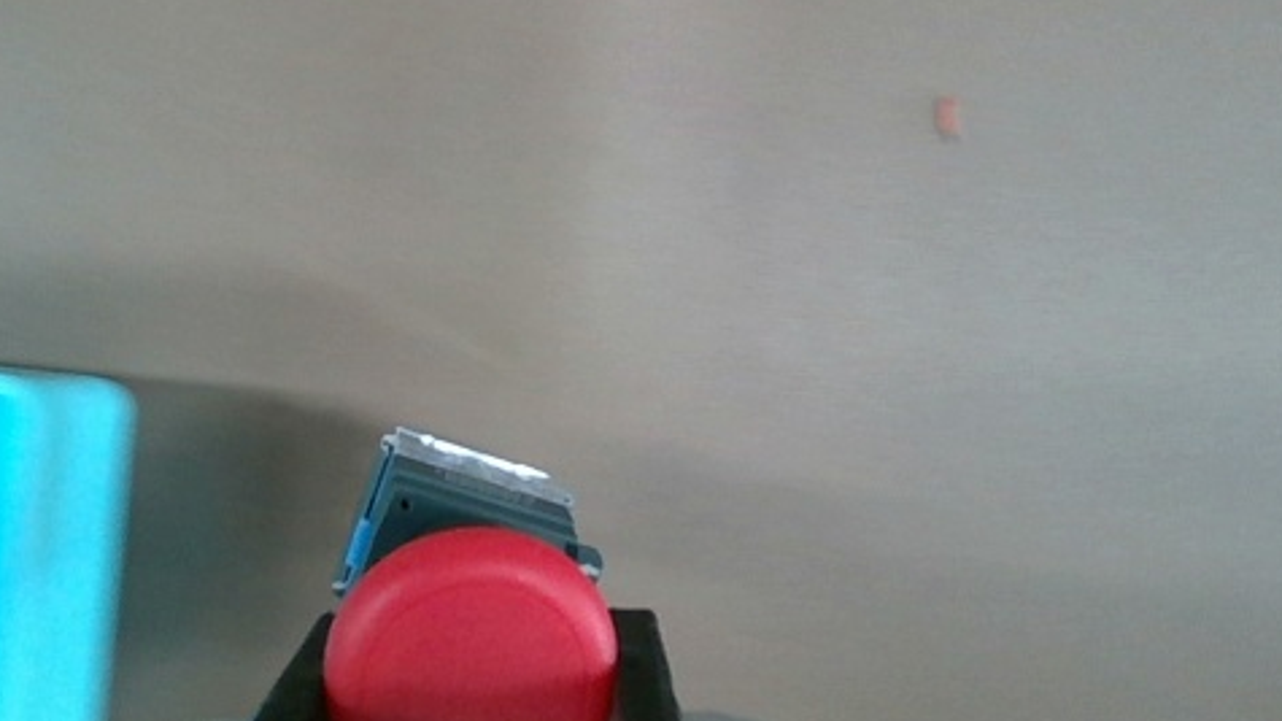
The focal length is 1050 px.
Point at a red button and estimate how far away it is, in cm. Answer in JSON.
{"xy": [473, 644], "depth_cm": 13.1}
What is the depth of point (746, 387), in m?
0.272
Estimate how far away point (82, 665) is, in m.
0.236
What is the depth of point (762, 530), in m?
0.272
